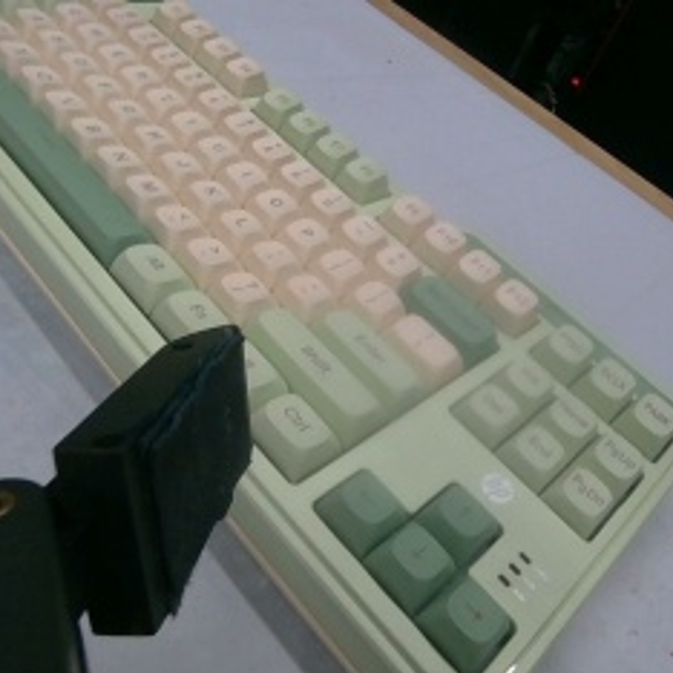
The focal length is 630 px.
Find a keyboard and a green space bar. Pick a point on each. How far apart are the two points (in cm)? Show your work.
Keyboard: pixel (467, 464), depth ~ 18.8 cm
Green space bar: pixel (90, 208), depth ~ 20.1 cm
Difference across the image ~ 14.5 cm
Depth difference = 20.1 - 18.8 = 1.3 cm
Distance = sqrt(difference across the image**2 + depth difference**2) = sqrt(14.5**2 + 1.3**2) = 14.6 cm
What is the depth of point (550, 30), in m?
1.80
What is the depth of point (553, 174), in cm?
43.1
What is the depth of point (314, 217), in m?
0.24
